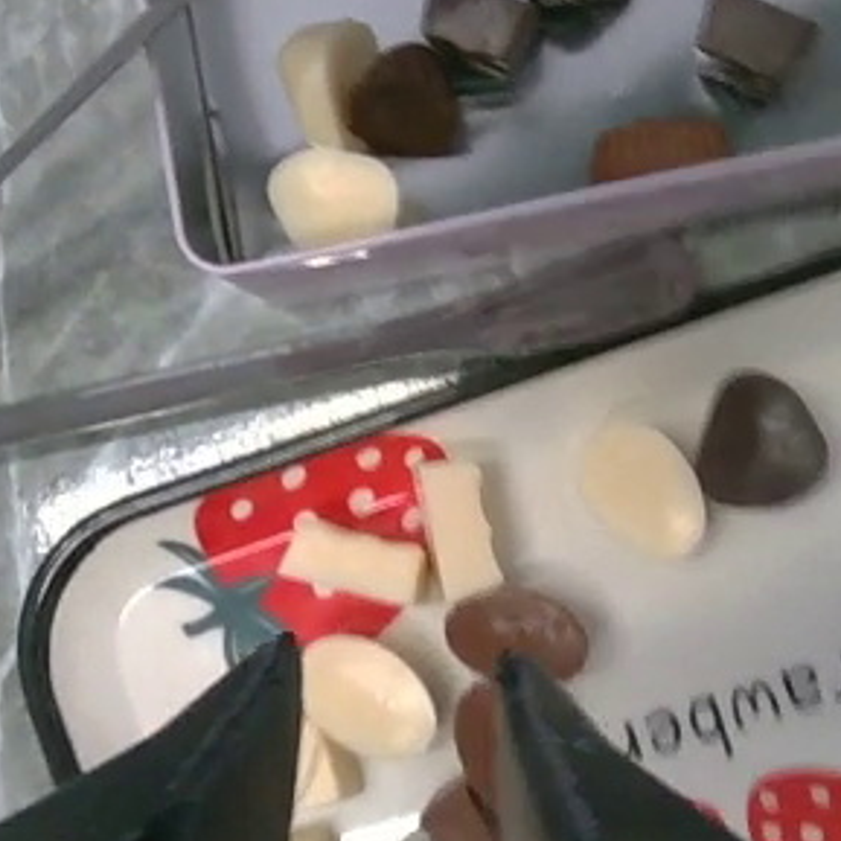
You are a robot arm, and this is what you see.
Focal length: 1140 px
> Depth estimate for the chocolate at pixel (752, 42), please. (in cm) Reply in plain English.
From the lens, the chocolate at pixel (752, 42) is about 26.9 cm away.
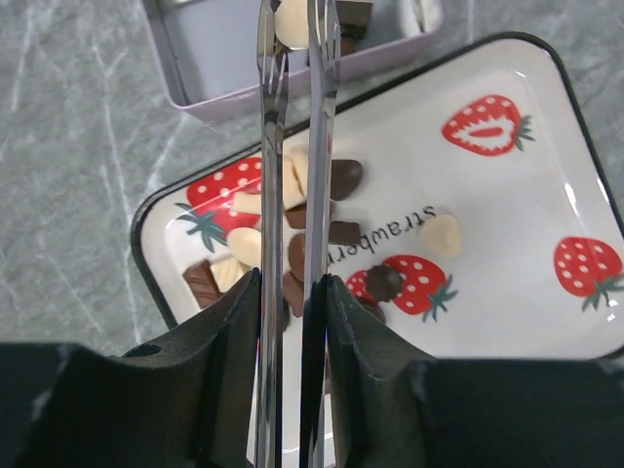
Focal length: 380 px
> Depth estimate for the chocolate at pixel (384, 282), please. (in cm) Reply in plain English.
From the lens, the chocolate at pixel (384, 282) is about 29.0 cm away.
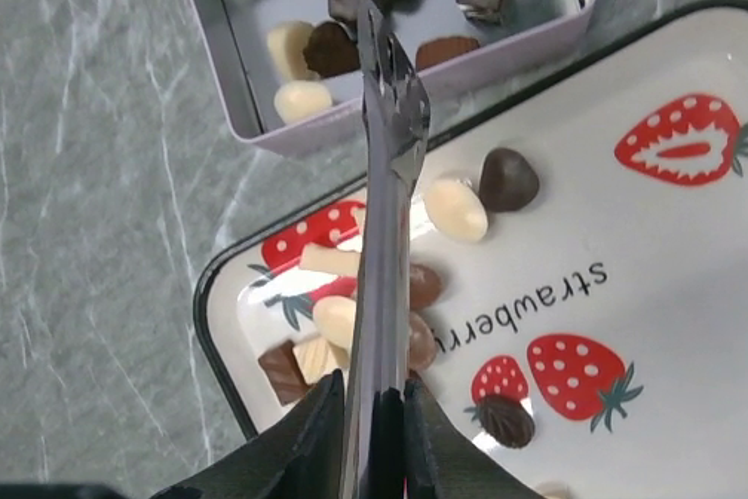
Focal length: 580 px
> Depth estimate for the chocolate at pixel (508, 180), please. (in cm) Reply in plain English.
From the lens, the chocolate at pixel (508, 180) is about 30.1 cm away.
